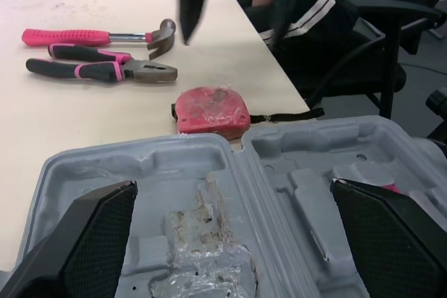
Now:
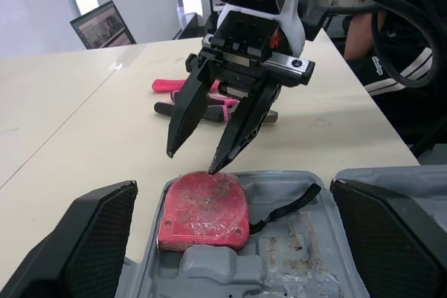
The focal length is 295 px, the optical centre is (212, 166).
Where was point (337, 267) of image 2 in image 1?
[248, 236]
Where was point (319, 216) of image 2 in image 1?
[228, 183]
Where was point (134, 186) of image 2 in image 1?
on the gripper
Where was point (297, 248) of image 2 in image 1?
[207, 220]
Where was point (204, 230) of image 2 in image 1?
hidden
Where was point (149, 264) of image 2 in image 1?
hidden
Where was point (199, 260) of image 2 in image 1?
hidden
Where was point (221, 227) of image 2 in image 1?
hidden
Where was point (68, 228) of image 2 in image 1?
on the gripper
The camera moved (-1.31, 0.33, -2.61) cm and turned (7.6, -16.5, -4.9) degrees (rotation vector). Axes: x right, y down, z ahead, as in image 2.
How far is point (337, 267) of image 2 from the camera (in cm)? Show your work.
Match in image 1: (248, 236)
Lens distortion: small
Without the rotation = (248, 236) rotated by (-7.6, 16.5, 4.9) degrees = (335, 294)
Parallax in y = 294 - 267 = 27 px
Pixels from centre = 294 - 166 = 128 px
Depth = (focal length * move down - pixels from centre * move ahead) / parallax = (295 * 0.33 - 128 * (-2.61)) / 27 = (97.35 - (-334.08)) / 27 = 431.43 / 27 = 16.0 cm
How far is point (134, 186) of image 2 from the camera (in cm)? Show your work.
Match in image 1: it moves with the camera, so can't triangulate
Estimated depth ≈ 10.0 cm
